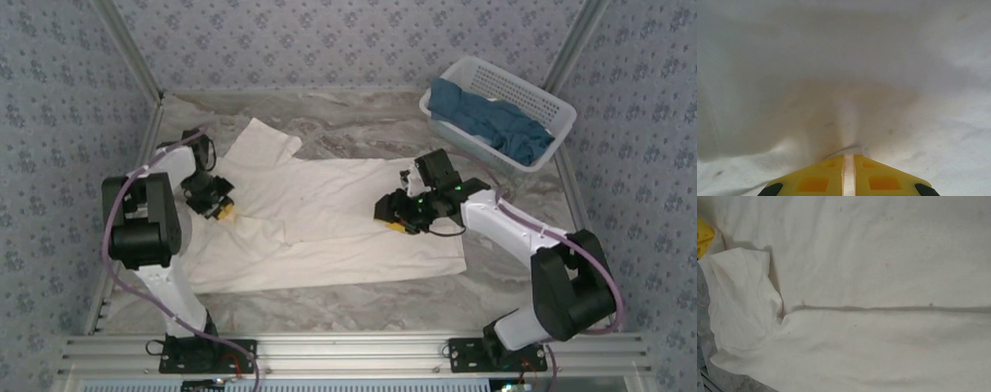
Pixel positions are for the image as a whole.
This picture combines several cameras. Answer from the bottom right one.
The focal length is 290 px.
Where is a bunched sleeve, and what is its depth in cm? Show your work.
Location: (745, 300)
Edges: (735, 248), (752, 350)
Span in the image = sqrt((752 - 735)^2 + (350 - 248)^2) = 103 px
Actual span: about 14.0 cm
Distance = focal length * actual span / span in the image = 290 * 14.0 / 103 = 39.4 cm
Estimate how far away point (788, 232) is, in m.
0.272
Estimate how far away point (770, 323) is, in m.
0.348
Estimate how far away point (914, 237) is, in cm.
17.8
